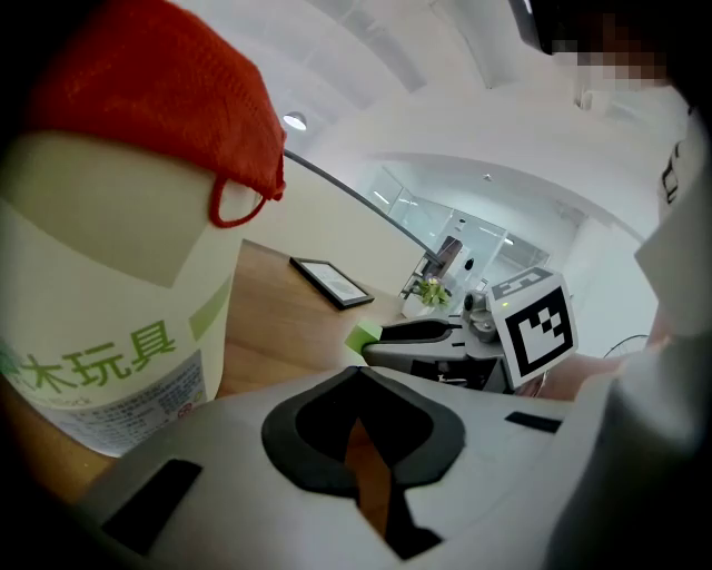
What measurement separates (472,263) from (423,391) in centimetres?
367.8

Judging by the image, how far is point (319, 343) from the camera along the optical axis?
22.9 cm

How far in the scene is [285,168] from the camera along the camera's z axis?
419 mm

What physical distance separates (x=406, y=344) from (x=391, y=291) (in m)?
0.931

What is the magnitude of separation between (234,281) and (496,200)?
4020mm

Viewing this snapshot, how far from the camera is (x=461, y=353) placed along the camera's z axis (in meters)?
0.116

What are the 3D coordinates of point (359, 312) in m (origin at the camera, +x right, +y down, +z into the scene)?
(0.005, 0.066, 0.375)

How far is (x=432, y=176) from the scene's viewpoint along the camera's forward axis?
10.888 ft

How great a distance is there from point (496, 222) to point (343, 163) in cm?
335.7

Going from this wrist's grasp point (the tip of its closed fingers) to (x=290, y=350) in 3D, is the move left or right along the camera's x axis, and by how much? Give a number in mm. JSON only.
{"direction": "left", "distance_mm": 91}

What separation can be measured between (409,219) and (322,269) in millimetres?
4126

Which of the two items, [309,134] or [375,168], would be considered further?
[309,134]

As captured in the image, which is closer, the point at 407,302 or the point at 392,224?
the point at 407,302

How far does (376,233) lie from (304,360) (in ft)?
2.209

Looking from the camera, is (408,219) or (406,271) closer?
(406,271)

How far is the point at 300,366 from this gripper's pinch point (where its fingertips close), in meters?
0.110

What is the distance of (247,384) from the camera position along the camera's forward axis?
0.127m

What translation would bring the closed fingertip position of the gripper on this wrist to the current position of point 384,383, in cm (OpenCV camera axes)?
(0.6, 0.0, -2.8)

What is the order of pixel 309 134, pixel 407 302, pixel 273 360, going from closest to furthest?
1. pixel 273 360
2. pixel 407 302
3. pixel 309 134

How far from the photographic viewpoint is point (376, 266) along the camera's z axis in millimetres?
873

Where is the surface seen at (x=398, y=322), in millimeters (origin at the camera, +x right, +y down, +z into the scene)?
(52, 50, 208)

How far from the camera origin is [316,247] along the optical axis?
613 millimetres

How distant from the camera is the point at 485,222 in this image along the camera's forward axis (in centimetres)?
281.6

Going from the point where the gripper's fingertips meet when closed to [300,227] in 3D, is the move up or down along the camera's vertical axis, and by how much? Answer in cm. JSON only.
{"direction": "up", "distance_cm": 24.2}

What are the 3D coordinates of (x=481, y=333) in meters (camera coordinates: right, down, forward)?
(0.100, 0.041, 0.116)

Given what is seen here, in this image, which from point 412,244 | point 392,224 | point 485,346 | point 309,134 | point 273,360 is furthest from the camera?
point 309,134

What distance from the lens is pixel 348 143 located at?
3038mm
